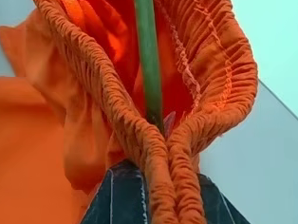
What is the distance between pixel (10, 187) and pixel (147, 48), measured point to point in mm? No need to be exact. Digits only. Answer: 188
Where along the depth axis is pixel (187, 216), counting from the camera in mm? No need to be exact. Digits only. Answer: 63
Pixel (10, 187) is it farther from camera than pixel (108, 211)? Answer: Yes.
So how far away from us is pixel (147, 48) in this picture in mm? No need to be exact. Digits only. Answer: 102
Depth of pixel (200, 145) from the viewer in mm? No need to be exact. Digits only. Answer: 84
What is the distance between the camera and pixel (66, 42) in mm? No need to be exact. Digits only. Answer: 110
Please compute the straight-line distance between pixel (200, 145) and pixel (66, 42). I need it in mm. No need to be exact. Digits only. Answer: 52
